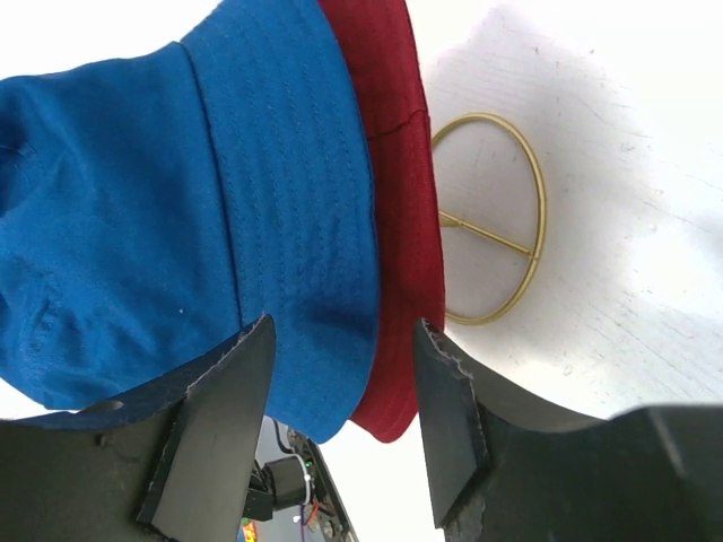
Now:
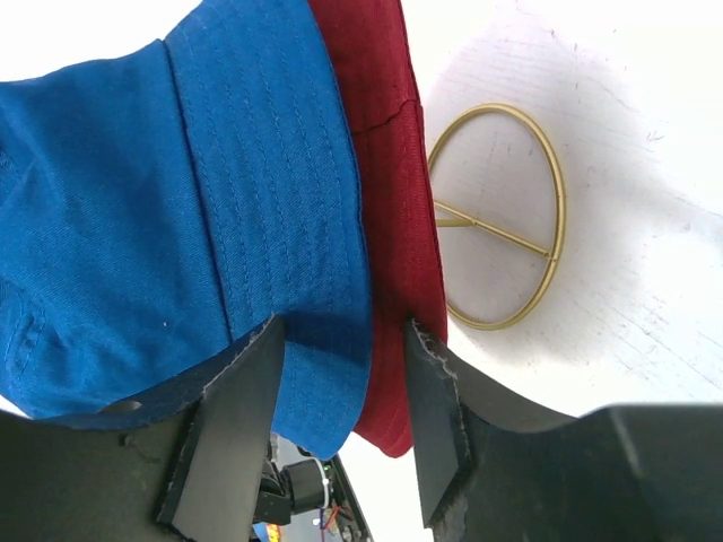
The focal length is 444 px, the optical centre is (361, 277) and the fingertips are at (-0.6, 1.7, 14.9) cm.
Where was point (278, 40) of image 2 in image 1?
[300, 52]
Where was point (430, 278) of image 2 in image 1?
[434, 272]
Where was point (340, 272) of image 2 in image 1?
[351, 265]
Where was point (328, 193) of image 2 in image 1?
[342, 193]
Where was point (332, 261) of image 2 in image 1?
[344, 255]
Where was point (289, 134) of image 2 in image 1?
[309, 138]
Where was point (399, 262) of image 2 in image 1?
[406, 257]
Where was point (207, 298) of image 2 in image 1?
[222, 287]
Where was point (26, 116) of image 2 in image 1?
[59, 111]
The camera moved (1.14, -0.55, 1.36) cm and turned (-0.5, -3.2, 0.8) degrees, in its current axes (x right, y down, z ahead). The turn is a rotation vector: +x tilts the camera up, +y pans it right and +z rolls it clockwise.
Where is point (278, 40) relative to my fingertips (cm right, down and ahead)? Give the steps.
In image 1: (300, 52)
Lens distortion: small
Corrected for the turn = (300, 52) rotated by (0.5, 3.2, -0.8) degrees = (322, 49)
Disparity in x = 322 - 278 = 44 px
Pixels from centre = 322 - 361 = -39 px
Depth = (focal length * move right - pixels from centre * move ahead) / disparity = (444 * 1.14 - (-39) * 1.36) / 44 = (506.16 - (-53.04)) / 44 = 559.2 / 44 = 12.7 cm
Right of the camera = (x - centre x) * depth / focal length = (278 - 361) * 12.7 / 444 = -2.4 cm
Down from the camera = (y - centre y) * depth / focal length = (40 - 277) * 12.7 / 444 = -6.8 cm
From the fingertips = (right, down, depth) - fingertips = (-2.4, -6.8, 12.7) - (-0.6, 1.7, 14.9) = (-1.8, -8.5, -2.2) cm
Would closing now pinch that exact spot? no
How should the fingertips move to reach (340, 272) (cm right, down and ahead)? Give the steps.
In image 1: (351, 265)
Lens distortion: small
Corrected for the turn = (351, 265) rotated by (0.5, 3.2, -0.8) degrees = (376, 261)
Disparity in x = 376 - 340 = 36 px
Pixels from centre = 376 - 361 = 15 px
Depth = (focal length * move right - pixels from centre * move ahead) / disparity = (444 * 1.14 - 15 * 1.36) / 36 = (506.16 - 20.4) / 36 = 485.76 / 36 = 13.5 cm
Right of the camera = (x - centre x) * depth / focal length = (340 - 361) * 13.5 / 444 = -0.6 cm
Down from the camera = (y - centre y) * depth / focal length = (272 - 277) * 13.5 / 444 = -0.2 cm
From the fingertips = (right, down, depth) - fingertips = (-0.6, -0.2, 13.5) - (-0.6, 1.7, 14.9) = (0.0, -1.9, -1.4) cm
Would closing now pinch that exact spot? no
